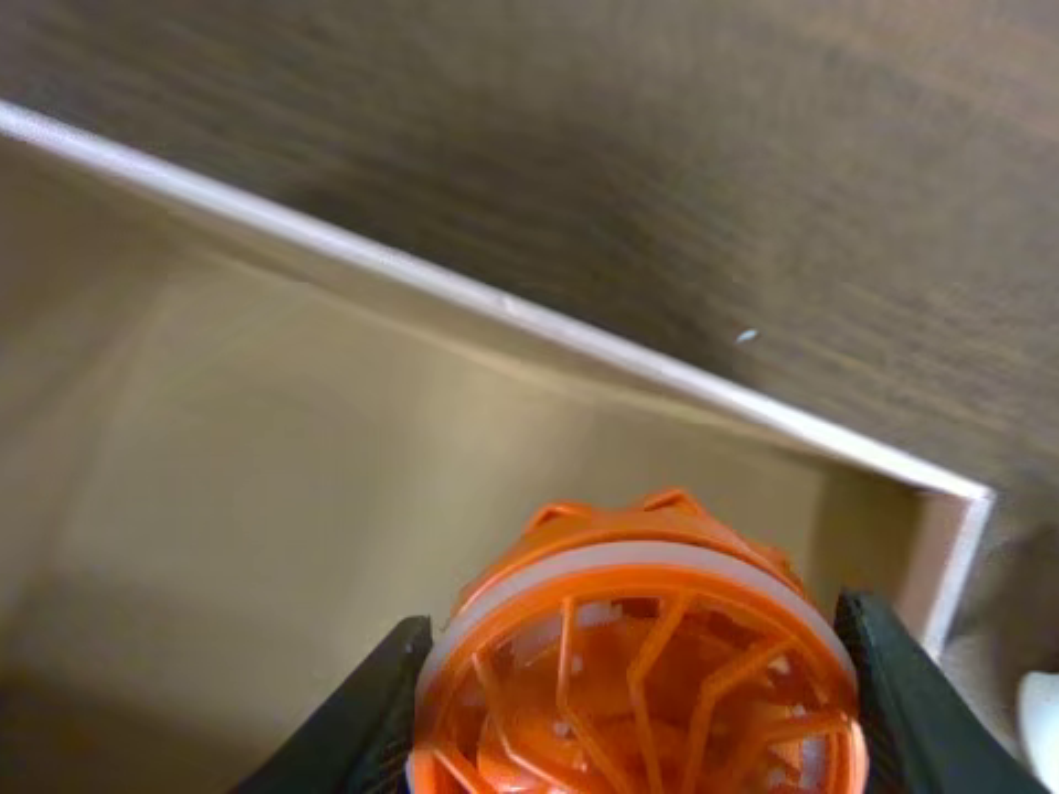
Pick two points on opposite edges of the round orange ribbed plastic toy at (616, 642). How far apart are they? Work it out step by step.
Physical span ≈ 4.6 cm
Endpoints: (437, 642), (839, 642)
Span in the image = 839 - 437 = 402 px
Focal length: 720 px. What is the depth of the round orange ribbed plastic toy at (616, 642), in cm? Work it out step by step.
Distance from the camera = focal length · physical span / span in the image = 720 · 4.6 / 402 = 8.2 cm
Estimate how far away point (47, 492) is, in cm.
19.9
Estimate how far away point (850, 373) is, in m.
0.22
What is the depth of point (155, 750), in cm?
19.8
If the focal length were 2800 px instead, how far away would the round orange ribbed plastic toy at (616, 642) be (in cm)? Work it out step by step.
Distance from the camera = focal length · physical span / span in the image = 2800 · 4.6 / 402 = 32.0 cm
